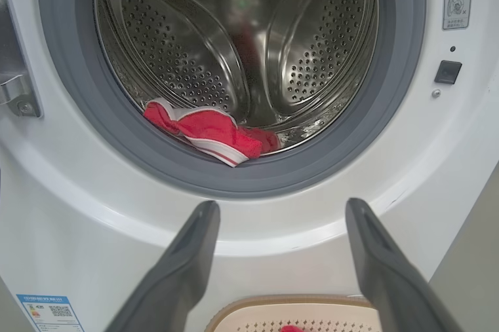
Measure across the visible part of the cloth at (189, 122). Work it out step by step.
Physical size ~ 15.9 cm
Edge pixels: (147, 105), (261, 153)
Apparent size = sqrt((261 - 147)**2 + (153 - 105)**2) = 124 px
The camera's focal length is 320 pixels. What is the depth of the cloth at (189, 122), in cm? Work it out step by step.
Distance = focal length * physical size / apparent size = 320 * 15.9 / 124 = 41.0 cm
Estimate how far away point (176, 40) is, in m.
0.62
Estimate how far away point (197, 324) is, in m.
0.49
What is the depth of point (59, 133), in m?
0.32
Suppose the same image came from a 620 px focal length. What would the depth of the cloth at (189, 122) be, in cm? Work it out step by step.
Distance = focal length * physical size / apparent size = 620 * 15.9 / 124 = 79.5 cm
